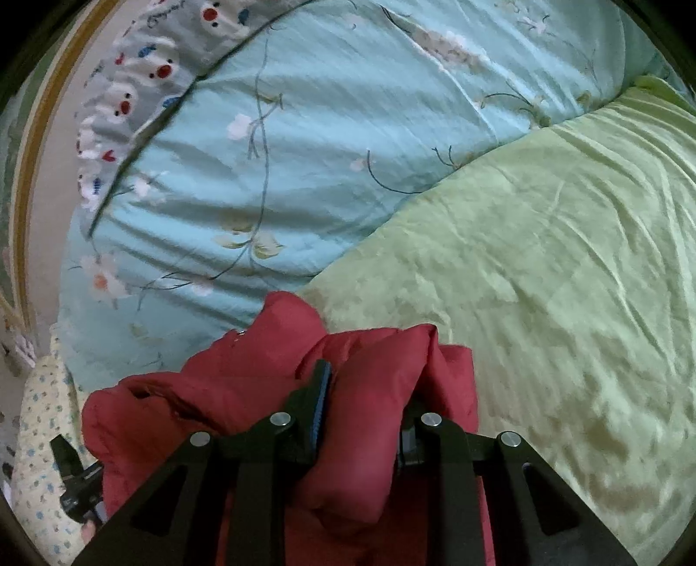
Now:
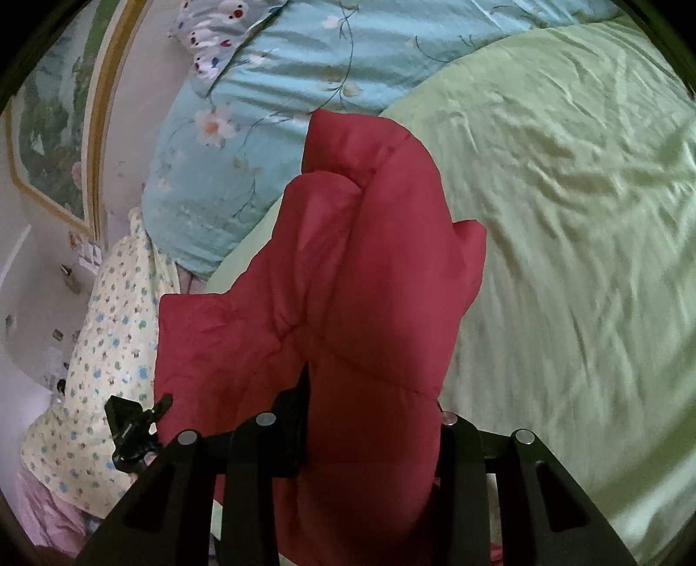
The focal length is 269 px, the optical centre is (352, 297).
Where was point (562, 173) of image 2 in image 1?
[604, 487]
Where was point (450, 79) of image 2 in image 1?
[418, 229]
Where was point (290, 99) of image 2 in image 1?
[183, 258]
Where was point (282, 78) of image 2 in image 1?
[171, 222]
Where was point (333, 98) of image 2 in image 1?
[241, 260]
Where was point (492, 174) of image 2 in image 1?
hidden
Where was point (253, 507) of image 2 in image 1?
on the gripper
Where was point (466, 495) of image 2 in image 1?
on the gripper
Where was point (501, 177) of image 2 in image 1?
hidden
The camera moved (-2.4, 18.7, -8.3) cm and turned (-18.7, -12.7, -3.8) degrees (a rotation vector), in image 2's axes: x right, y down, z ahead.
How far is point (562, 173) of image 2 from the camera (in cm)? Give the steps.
Same point in image 1: (604, 487)
Lens distortion: too large to triangulate
Estimated depth ≈ 14.6 cm
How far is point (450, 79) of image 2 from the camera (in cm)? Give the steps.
Same point in image 1: (418, 229)
Lens distortion: too large to triangulate
Estimated depth ≈ 26.8 cm
